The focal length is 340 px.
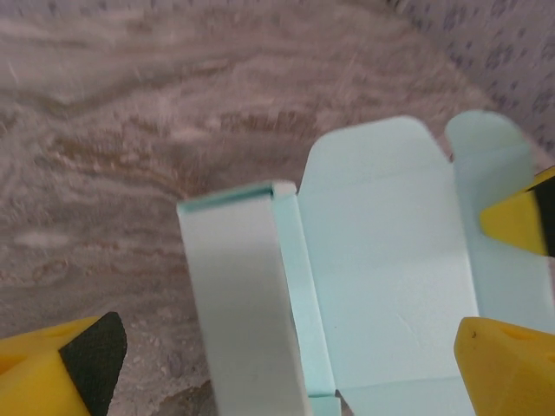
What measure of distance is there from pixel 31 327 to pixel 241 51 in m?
0.371

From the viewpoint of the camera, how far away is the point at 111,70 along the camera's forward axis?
35.0 centimetres

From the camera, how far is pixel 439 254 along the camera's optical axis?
0.697 feet

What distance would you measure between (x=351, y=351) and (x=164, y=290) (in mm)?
143

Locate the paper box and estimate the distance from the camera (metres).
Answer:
(381, 251), 0.217 metres

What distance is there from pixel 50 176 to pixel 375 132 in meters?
0.253

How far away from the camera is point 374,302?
221mm

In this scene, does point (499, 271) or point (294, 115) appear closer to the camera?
point (499, 271)

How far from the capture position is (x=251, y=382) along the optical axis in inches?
5.65

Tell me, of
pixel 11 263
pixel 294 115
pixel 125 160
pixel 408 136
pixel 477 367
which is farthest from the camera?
pixel 294 115

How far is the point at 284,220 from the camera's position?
221 millimetres

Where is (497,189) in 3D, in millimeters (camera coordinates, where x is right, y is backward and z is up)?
(129, -201, 11)

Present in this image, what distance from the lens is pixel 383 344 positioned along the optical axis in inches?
8.77

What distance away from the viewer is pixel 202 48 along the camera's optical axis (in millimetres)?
414

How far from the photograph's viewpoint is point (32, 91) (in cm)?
30.8

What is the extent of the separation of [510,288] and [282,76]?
0.346m

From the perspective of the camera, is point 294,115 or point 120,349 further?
point 294,115

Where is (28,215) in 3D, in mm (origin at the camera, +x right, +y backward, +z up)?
(-190, -252, -5)
